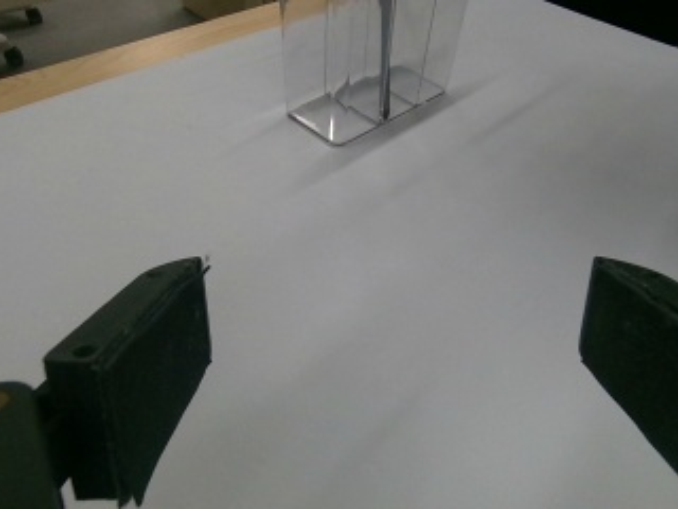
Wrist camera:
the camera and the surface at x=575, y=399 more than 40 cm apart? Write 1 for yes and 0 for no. 0
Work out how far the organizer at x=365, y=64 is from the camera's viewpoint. approx. 28.5 cm
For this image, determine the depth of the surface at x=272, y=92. approx. 36.2 cm
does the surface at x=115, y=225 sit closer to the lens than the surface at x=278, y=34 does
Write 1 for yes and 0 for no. 1
